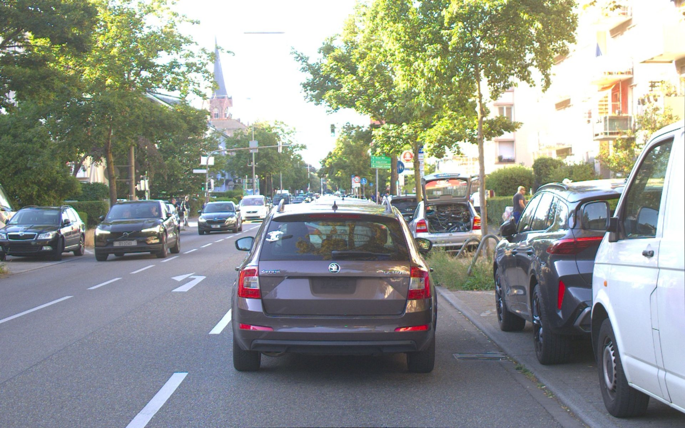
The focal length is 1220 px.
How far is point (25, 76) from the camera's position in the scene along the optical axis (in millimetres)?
28476

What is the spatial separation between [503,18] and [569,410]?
13383 millimetres

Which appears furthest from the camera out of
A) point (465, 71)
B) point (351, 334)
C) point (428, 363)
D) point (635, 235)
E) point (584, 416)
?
point (465, 71)

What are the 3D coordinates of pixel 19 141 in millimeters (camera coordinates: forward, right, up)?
(47629, -12493, 2661)

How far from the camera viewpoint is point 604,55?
192 ft

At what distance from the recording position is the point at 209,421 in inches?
332

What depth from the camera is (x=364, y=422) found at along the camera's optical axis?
8281 millimetres

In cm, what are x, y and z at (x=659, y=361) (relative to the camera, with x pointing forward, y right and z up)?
(708, 185, -88)

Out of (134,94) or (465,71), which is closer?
(465,71)

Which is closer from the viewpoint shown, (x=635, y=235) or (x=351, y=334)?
(x=635, y=235)

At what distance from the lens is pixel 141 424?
26.8ft

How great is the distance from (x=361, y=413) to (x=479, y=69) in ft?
42.0

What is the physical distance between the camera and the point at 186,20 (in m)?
42.4

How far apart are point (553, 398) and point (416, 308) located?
4.16 feet

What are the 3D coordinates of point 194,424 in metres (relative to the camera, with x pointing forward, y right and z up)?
(8.32, -0.99, -1.45)

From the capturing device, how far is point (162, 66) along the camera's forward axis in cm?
4251

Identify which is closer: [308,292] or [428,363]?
[308,292]

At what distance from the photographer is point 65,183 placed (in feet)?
162

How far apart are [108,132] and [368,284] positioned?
3142cm

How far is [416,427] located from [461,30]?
12.9 metres

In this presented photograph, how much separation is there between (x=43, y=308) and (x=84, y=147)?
920 inches

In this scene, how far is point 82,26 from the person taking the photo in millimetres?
24162

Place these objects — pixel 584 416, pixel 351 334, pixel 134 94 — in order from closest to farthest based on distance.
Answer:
pixel 584 416 < pixel 351 334 < pixel 134 94
